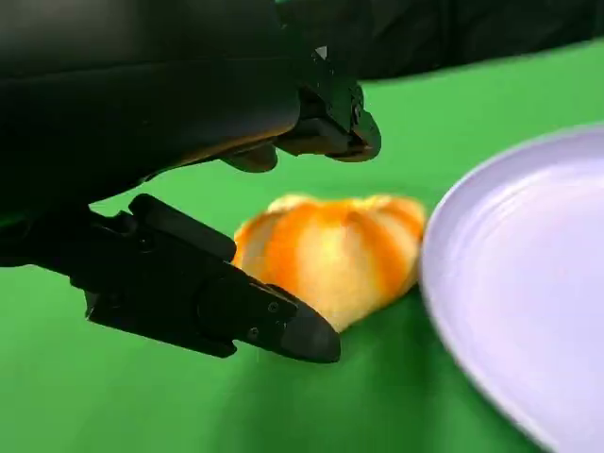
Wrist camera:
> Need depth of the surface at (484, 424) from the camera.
Approx. 0.128 meters
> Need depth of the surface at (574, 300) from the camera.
Approx. 0.151 meters
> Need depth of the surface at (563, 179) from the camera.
Approx. 0.201 meters
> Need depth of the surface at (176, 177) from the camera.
Approx. 0.412 meters
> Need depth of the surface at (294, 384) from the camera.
Approx. 0.163 meters
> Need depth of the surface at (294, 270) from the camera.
Approx. 0.159 meters
